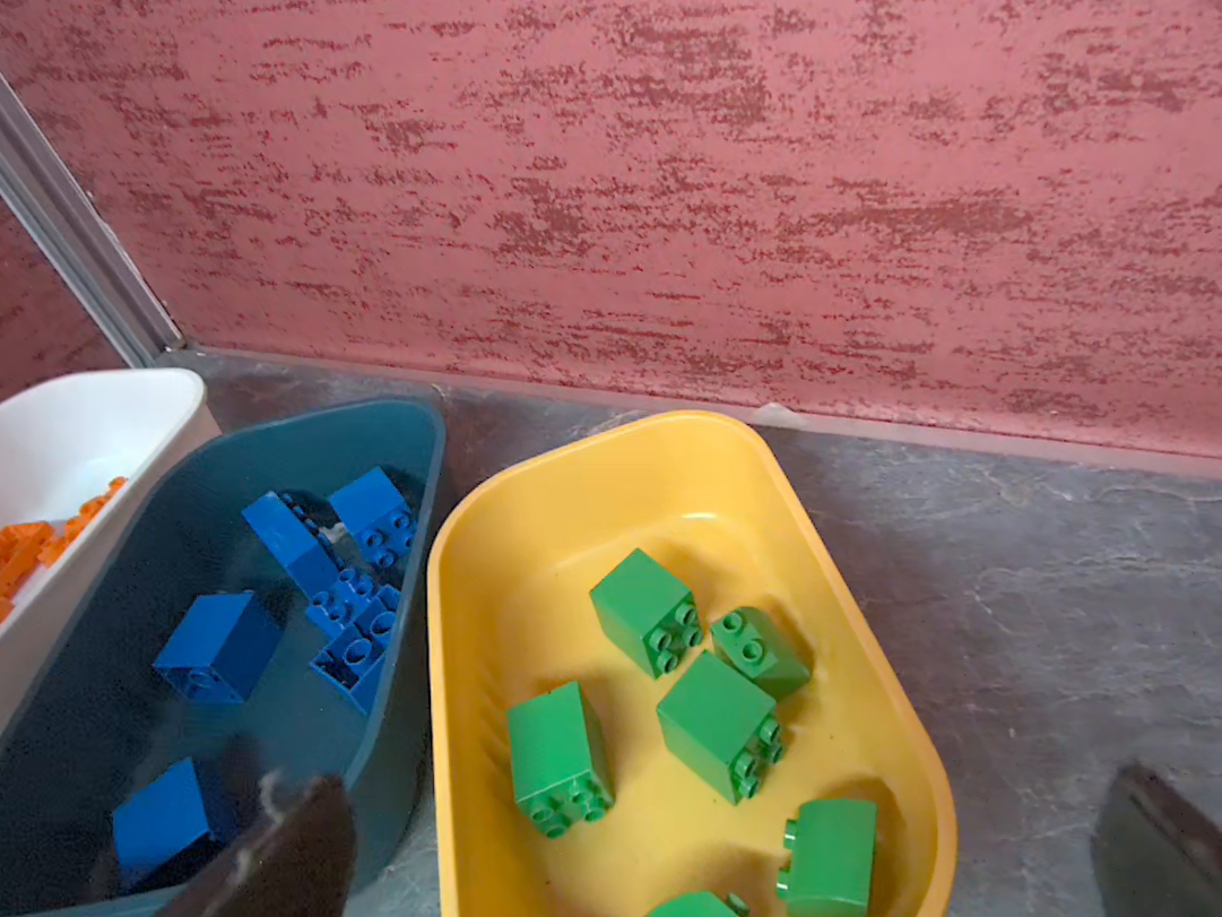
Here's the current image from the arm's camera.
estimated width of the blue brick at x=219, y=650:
4.6 centimeters
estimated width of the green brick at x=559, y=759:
3.7 centimeters
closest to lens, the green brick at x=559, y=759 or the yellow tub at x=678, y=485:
The green brick
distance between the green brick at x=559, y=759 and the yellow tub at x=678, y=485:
14.5 centimeters
